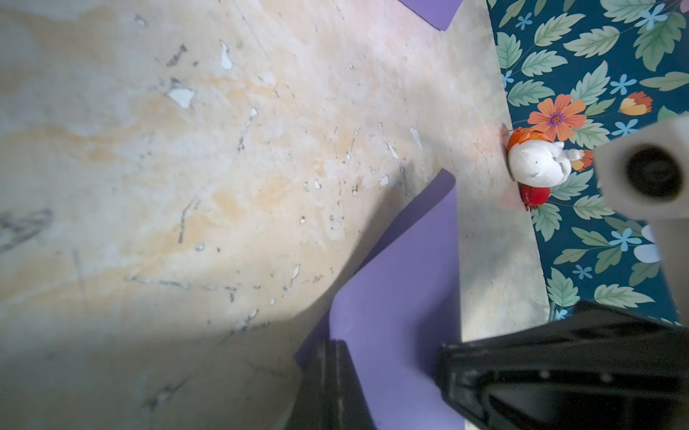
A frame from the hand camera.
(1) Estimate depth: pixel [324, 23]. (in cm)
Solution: 12.3 cm
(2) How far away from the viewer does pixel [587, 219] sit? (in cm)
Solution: 46.7 cm
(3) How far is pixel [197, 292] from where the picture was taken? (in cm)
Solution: 7.0 cm
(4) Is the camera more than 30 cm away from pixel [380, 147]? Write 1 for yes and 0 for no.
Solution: 0
